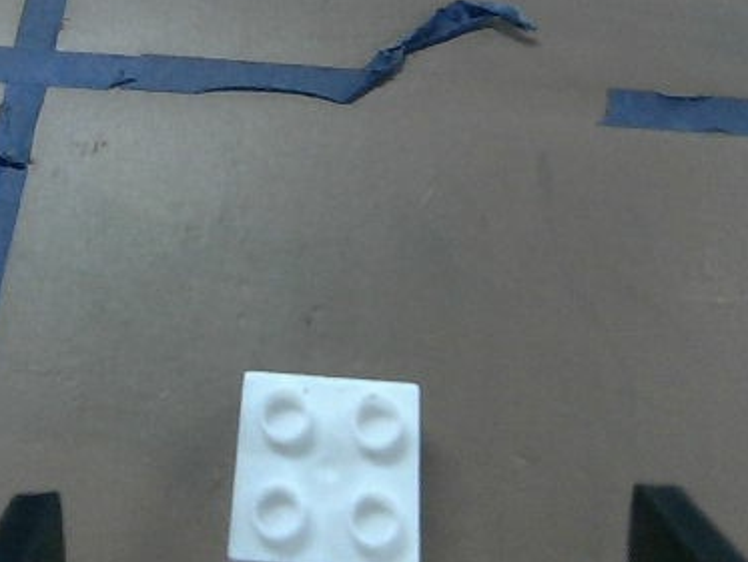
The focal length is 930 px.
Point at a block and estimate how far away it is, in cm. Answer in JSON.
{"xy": [329, 446], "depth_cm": 16.1}
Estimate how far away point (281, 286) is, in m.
0.197
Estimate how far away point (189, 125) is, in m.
0.216
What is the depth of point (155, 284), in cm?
19.8
